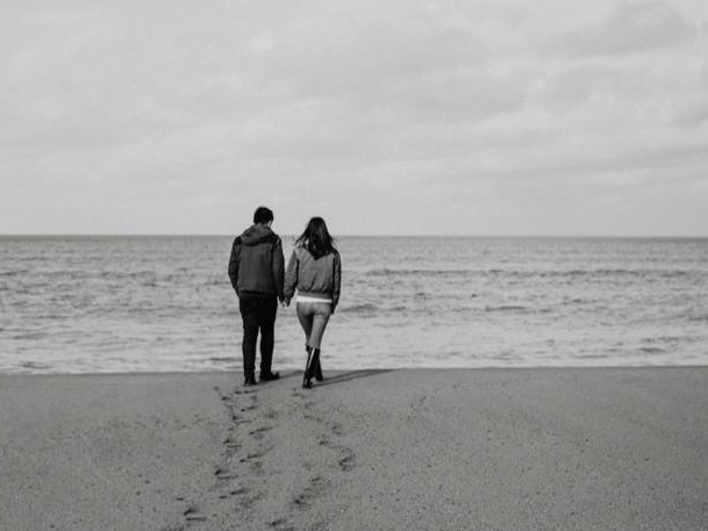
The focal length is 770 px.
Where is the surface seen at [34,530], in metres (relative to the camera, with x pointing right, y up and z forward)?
(-1.96, -1.63, 4.36)

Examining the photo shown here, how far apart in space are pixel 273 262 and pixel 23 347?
7262 millimetres

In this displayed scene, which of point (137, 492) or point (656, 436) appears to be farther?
point (656, 436)

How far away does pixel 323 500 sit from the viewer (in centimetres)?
515

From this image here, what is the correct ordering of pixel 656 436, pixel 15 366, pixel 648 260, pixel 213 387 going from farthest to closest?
pixel 648 260 > pixel 15 366 > pixel 213 387 > pixel 656 436

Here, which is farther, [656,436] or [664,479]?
[656,436]

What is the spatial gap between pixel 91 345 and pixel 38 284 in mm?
22885

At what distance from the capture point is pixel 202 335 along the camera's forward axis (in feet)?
55.4

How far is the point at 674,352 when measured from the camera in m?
15.5

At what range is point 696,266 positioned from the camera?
2409 inches

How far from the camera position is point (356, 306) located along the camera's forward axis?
25.0 metres

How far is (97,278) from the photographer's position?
134 ft

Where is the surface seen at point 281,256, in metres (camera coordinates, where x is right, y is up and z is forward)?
(-0.88, 0.10, 9.20)

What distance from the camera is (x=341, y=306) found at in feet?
80.8

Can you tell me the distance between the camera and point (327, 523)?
186 inches

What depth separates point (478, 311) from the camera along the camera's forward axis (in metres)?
24.2

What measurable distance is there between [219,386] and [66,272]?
40.5m

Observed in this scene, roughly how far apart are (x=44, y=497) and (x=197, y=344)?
10.3 metres

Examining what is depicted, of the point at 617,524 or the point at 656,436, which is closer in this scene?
the point at 617,524

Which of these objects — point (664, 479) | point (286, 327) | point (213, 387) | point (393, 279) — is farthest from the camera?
point (393, 279)

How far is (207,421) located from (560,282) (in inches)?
1380

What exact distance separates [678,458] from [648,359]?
8327 millimetres

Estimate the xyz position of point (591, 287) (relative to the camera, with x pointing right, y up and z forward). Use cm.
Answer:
(1034, -113, 3682)
